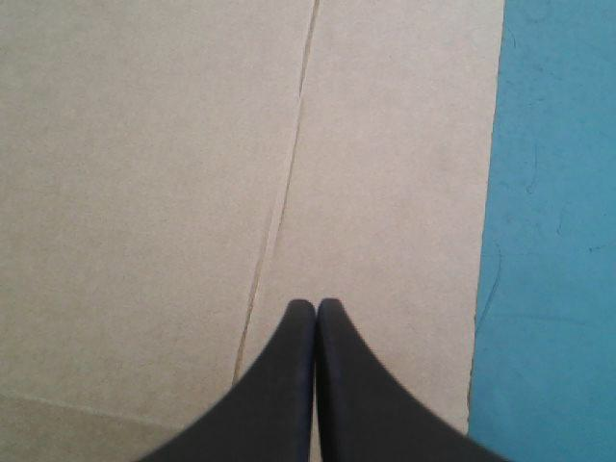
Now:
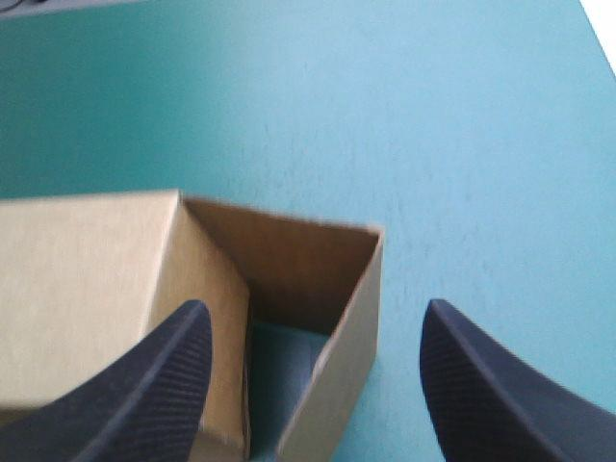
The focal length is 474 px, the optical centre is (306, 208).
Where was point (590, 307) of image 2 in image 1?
out of view
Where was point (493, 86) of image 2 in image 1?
out of view
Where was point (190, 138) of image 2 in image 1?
out of view
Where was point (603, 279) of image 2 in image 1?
out of view
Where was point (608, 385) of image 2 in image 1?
out of view
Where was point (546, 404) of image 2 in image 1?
on the gripper
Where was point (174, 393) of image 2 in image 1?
on the gripper
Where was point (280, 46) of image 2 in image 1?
out of view
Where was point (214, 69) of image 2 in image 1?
out of view
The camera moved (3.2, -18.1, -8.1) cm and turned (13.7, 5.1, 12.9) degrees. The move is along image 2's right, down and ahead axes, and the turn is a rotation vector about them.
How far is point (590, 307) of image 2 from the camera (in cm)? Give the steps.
Same point in image 1: out of view, so can't triangulate
Estimated depth: about 37.8 cm
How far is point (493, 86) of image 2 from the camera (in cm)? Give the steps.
Same point in image 1: out of view, so can't triangulate
Estimated depth: about 49.3 cm
